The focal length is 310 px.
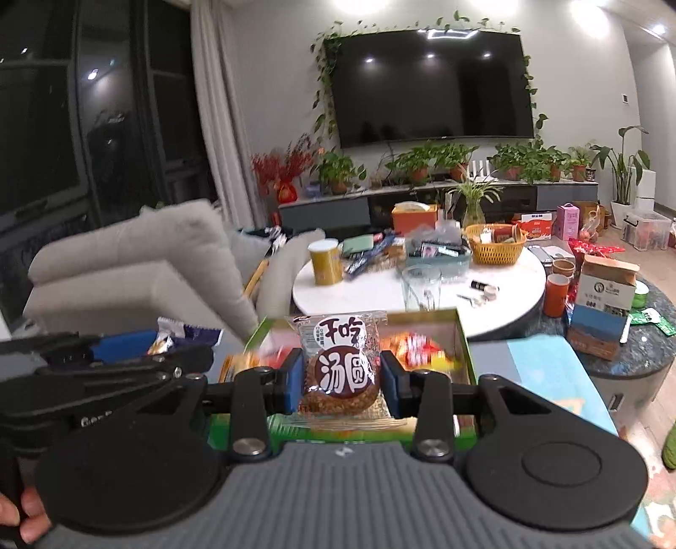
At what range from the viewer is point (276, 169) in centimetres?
227.5

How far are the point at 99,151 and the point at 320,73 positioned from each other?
5.520 ft

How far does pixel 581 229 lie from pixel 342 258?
2.050m

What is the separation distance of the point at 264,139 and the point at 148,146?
1.015 metres

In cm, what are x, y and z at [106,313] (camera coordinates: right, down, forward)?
(-41.5, 5.6, 43.8)

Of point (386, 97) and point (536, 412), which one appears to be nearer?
point (536, 412)

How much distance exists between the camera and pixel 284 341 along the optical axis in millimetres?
459

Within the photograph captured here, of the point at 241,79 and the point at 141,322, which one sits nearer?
the point at 141,322

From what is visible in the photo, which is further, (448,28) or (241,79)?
(241,79)

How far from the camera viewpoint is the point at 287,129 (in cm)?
224.6

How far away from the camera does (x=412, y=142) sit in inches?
87.48

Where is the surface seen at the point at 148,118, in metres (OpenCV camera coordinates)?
(-1.156, -0.975, 1.426)

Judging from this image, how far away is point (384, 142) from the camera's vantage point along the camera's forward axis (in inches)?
87.89

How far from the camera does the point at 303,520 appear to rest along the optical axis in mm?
38

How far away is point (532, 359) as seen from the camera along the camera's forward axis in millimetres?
361

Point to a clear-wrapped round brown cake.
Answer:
(340, 372)

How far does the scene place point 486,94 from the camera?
195.0 cm

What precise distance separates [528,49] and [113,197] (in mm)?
3128
